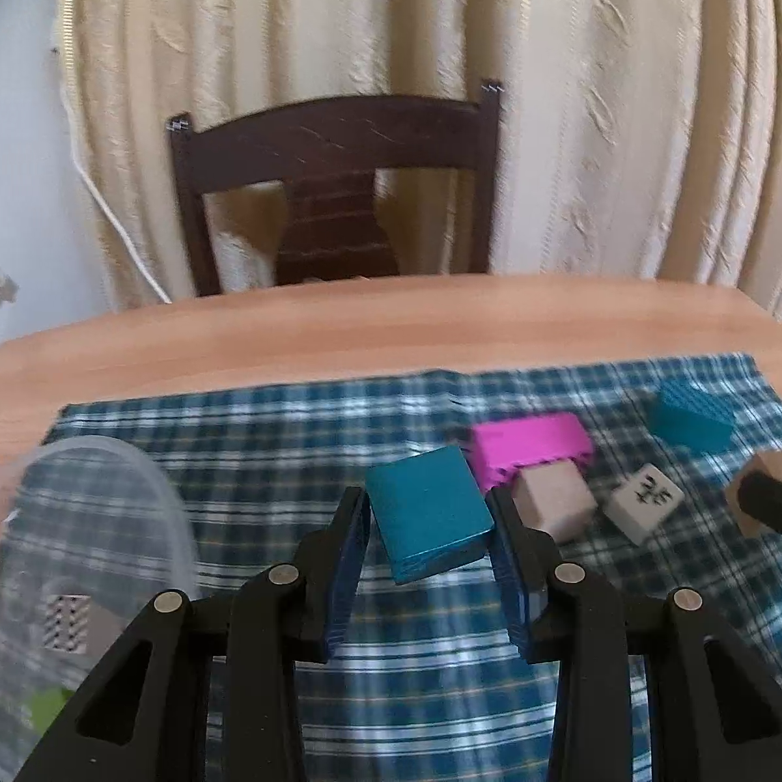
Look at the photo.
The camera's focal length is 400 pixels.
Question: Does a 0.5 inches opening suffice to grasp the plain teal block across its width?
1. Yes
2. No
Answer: 2

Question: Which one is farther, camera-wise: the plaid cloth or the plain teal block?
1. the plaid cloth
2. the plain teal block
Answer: 1

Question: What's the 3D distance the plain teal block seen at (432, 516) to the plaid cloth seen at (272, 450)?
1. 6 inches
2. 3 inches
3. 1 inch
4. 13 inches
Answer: 1

